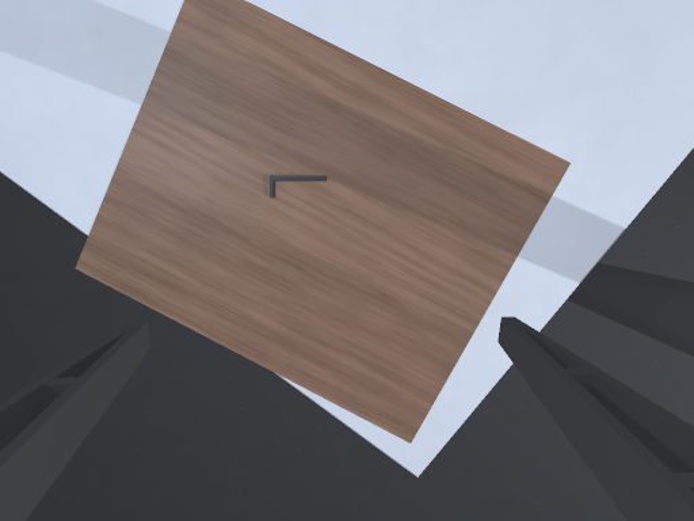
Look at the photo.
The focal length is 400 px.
Comparing point <187, 514> with point <625, 179>, the nearer to the camera is point <625, 179>.
Comparing the hex key at <292, 178> with point <61, 229>, the nearer to the camera is the hex key at <292, 178>.
In the real scene, the hex key at <292, 178> and point <324, 303> are separated by 11.2 cm, point to point.
The estimated distance from point <410, 451> to point <625, 179> is 29.5 cm.
The z-distance from the camera to point <410, 451> is 36.5 cm.
Point <298, 63> has a depth from the camera of 33.5 cm.
Going straight from point <298, 63> to point <61, 229> covers 106.1 cm.
